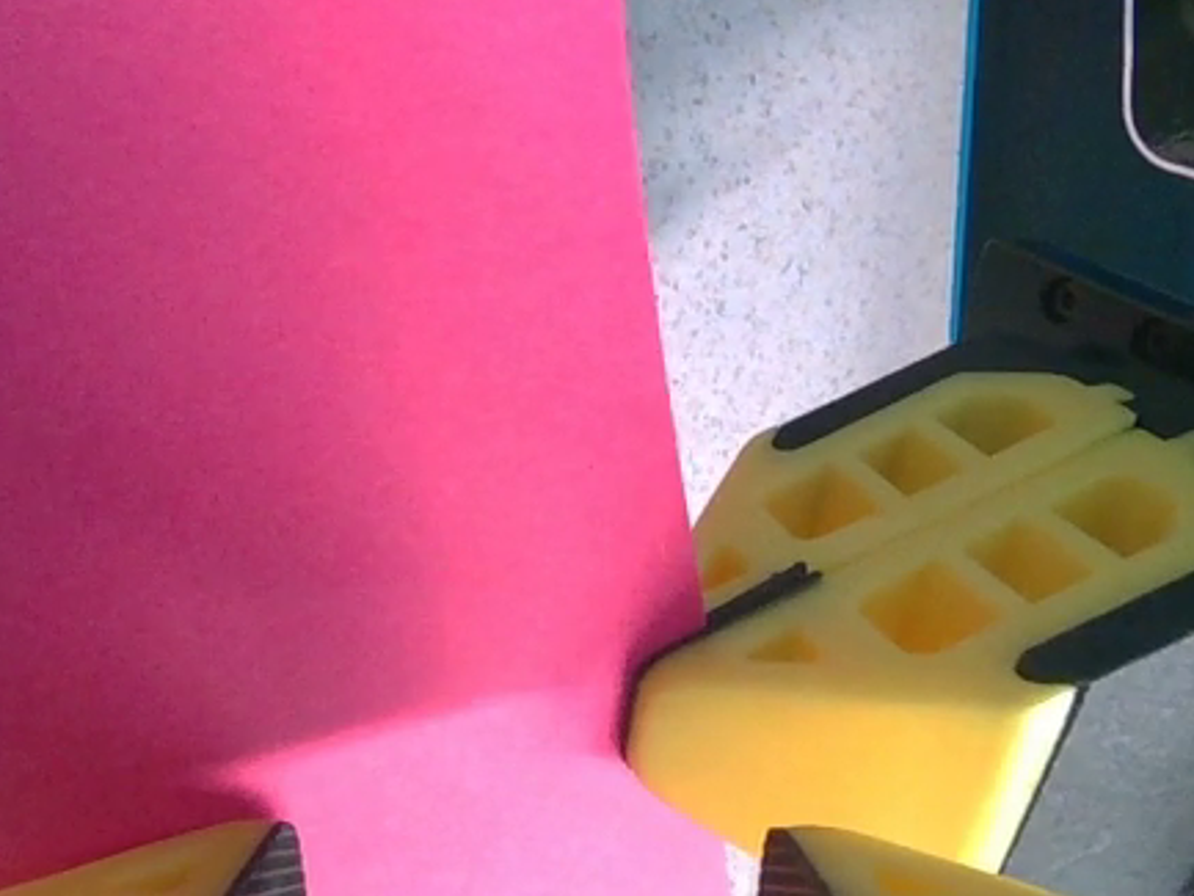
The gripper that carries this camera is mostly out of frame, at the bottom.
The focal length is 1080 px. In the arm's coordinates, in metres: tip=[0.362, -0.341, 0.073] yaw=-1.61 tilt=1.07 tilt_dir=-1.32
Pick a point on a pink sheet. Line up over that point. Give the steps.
Pink sheet: at (150, 442)
Spot straight below the gripper: (388, 827)
Gap right in the picture ≈ -0.016 m
Gap up in the picture ≈ 0.038 m
Picture right, in the arm's axes = (cos(yaw), sin(yaw)) = (cos(-1.61), sin(-1.61)) = (-0.039, -0.999)
Picture up, in the arm's axes = (-sin(yaw), cos(yaw)) = (0.999, -0.039)
Move = gap right · picture right + gap up · picture up = -0.016 · (-0.039, -0.999) + 0.038 · (0.999, -0.039) = (0.039, 0.015) m
Goal = tip + move = (0.362, -0.341) + (0.039, 0.015) = (0.401, -0.326) m
Length of the move = √(0.039² + 0.015²) = 0.042 m
Lined up to begin with (within 0.02 m)? 0.042 ≥ 0.02, so no
